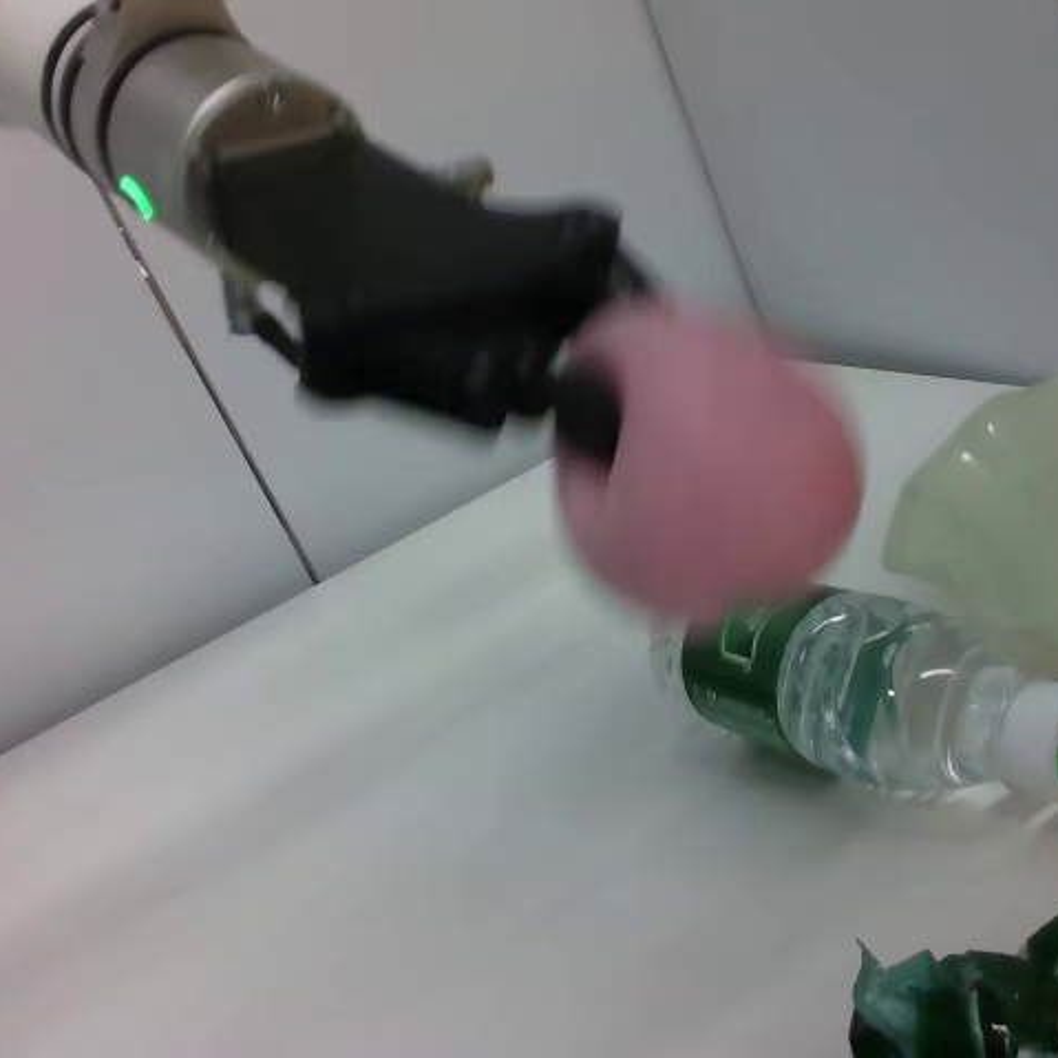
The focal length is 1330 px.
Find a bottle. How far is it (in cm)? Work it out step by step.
Position in the image: (873, 688)
Edge pixels: (859, 777), (918, 606)
Apparent span = sqrt((918 - 859)^2 + (777 - 606)^2) = 181 px
Real span ≈ 5.6 cm
Depth = focal length * real span / apparent span = 1330 * 5.6 / 181 = 41.1 cm
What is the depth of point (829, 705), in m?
0.413
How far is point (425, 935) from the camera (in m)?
0.460
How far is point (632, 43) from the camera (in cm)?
87.1
